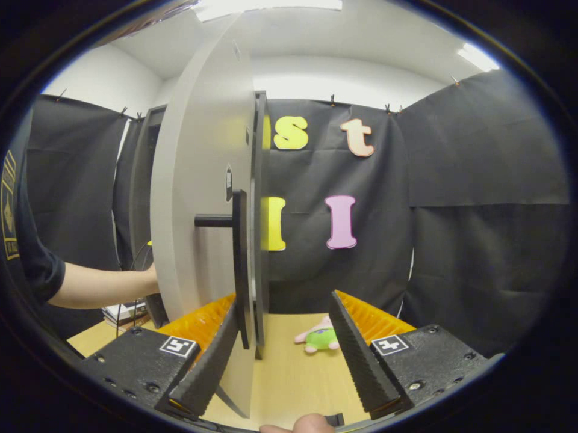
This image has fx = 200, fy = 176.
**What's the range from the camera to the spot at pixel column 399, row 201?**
758 millimeters

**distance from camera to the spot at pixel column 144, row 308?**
483 millimeters

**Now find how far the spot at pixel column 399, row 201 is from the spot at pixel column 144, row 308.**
1153 millimeters

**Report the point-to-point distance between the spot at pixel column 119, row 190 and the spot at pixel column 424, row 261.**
1461 millimeters

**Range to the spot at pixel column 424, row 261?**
646 millimeters

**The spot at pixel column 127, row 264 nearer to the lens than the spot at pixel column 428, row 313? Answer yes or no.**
no

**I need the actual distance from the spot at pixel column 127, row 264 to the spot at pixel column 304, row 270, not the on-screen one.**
880 millimeters

